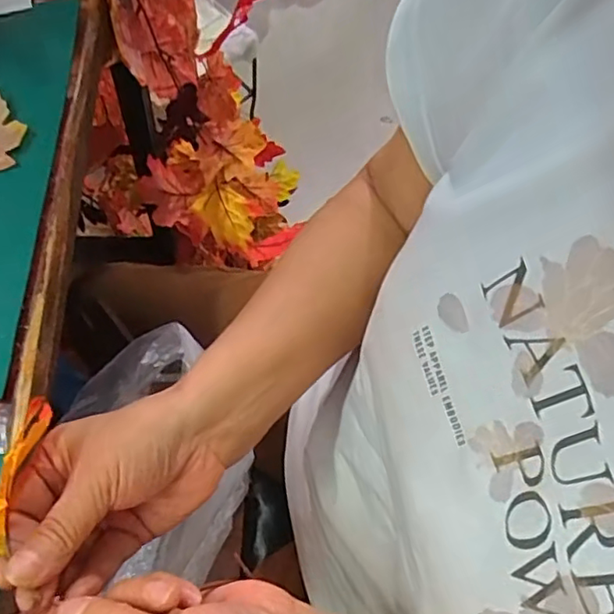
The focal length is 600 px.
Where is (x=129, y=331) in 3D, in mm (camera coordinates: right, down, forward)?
(-173, 26, 564)

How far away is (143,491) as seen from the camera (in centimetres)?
26.8

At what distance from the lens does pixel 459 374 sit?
268 millimetres

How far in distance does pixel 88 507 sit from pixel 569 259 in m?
0.216

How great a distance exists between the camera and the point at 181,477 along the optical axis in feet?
0.937

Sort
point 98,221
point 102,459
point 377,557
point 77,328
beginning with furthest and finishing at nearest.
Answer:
point 98,221, point 77,328, point 377,557, point 102,459

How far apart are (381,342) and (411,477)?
7.1 centimetres

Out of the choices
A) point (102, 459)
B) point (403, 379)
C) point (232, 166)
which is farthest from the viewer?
point (232, 166)

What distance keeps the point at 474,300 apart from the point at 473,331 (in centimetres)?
1.3

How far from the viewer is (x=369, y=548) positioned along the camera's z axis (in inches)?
14.17

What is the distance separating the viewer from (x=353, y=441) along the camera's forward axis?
0.363 m

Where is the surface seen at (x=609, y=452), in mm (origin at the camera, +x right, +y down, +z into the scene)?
(102, 52, 214)

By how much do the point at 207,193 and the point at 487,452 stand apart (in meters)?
0.562

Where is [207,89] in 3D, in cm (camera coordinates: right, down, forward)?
(-13.0, -26.8, 78.8)

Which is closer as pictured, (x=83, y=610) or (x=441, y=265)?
(x=83, y=610)

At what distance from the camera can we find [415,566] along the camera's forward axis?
286mm

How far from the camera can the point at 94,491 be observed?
0.252 metres

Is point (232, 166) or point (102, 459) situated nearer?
point (102, 459)

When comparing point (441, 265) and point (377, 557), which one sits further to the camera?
point (377, 557)

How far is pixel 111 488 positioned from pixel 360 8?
1680mm

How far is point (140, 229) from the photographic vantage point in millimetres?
1070

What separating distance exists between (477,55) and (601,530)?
190mm

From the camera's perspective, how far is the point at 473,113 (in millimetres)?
273
